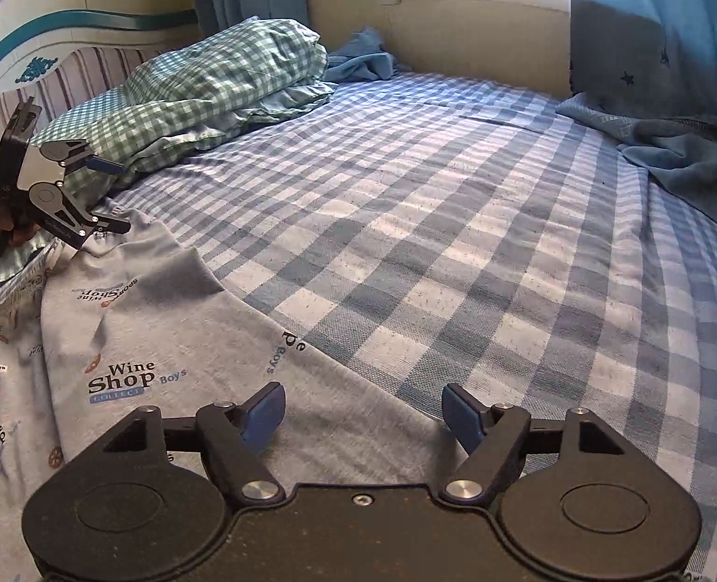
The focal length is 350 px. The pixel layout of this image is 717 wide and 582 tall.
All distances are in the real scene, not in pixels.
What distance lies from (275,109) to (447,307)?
527mm

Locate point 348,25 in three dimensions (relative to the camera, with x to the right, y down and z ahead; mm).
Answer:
(-32, -808, 828)

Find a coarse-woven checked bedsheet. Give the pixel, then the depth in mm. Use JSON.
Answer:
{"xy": [429, 208], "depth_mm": 294}

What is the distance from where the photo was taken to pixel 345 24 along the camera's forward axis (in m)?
0.831

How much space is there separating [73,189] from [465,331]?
1.818ft

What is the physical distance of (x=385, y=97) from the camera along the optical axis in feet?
1.959

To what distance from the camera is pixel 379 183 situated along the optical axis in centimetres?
33.5

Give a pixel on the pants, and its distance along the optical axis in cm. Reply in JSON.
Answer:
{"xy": [182, 320], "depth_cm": 22.5}

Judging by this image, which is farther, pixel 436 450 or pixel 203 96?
pixel 203 96

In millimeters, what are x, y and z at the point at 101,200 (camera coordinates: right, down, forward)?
(-409, -149, 429)

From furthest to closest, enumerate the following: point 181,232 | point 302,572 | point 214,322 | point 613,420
1. point 181,232
2. point 214,322
3. point 613,420
4. point 302,572

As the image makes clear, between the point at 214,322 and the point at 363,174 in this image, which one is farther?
the point at 363,174

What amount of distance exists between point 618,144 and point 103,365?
713mm

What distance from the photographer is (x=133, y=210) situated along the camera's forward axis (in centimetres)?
37.1

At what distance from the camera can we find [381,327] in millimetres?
205

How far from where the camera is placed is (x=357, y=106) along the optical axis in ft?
1.822

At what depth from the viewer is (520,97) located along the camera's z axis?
0.594 m

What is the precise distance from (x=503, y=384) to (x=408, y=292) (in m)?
0.086

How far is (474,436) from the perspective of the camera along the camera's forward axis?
100 millimetres
